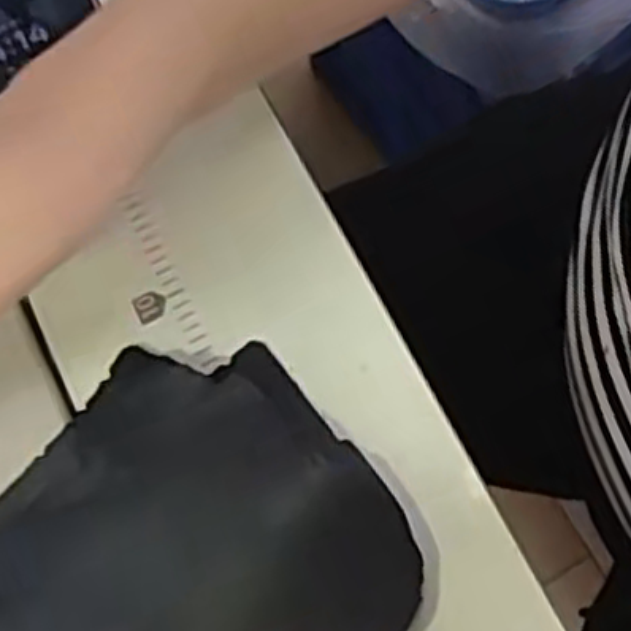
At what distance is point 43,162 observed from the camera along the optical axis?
1.043 ft

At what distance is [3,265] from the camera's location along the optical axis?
0.323 metres

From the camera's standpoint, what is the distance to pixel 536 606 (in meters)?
0.347

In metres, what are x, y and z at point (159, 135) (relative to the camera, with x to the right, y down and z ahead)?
(-0.049, -0.058, 0.333)

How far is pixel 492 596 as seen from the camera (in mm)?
347

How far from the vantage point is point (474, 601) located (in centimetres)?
34.7

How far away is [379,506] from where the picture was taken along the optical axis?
13.87 inches

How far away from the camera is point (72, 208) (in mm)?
326

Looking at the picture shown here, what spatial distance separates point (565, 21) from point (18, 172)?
1.412 ft

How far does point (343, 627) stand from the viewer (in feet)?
1.114

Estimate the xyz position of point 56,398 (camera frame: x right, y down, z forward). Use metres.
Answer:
(-0.089, 0.028, 0.382)

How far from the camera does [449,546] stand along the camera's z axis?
0.352 m

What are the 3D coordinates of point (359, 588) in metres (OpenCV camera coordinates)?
(0.015, 0.087, 0.344)
